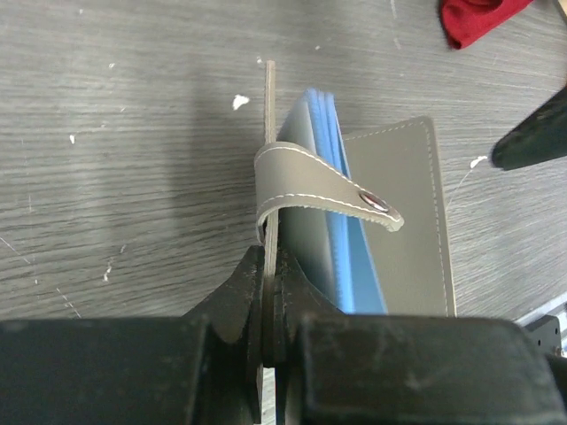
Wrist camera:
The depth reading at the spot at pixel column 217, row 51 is 19 centimetres.
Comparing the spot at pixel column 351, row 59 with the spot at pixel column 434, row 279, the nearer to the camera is the spot at pixel column 434, row 279.
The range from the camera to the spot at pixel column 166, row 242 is 17 centimetres.
